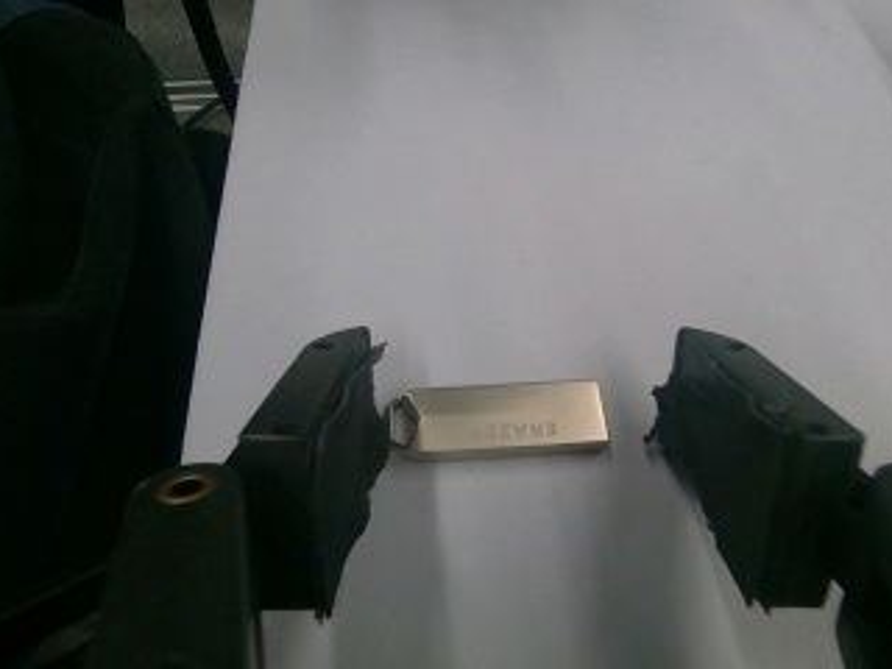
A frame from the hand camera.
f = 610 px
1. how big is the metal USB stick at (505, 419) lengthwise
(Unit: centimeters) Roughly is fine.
4 cm
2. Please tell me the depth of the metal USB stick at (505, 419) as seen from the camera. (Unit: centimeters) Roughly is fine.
11 cm
